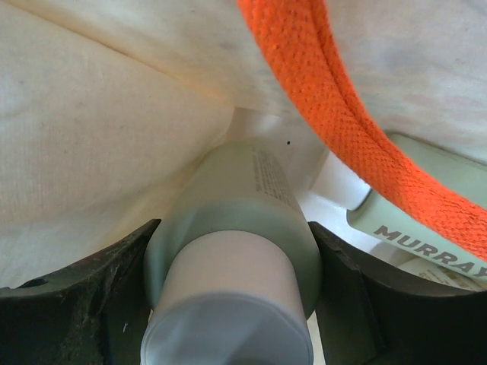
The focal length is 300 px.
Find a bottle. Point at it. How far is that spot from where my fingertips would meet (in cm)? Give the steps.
Where the fingertips would meet: pixel (235, 225), depth ≈ 14.9 cm
Bottle: pixel (232, 261), depth ≈ 8.9 cm
Forward = object depth − fingertip depth = 8.9 − 14.9 = -6.0 cm
Right of the fingertips ≈ 0.0 cm
Down from the fingertips ≈ 0.3 cm
Straight-line distance = √(forward² + right² + down²) = √((-6.0)² + 0.0² + 0.3²) = 6.0 cm
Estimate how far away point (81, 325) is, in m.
0.072
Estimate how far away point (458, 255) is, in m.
0.176
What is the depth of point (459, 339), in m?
0.052
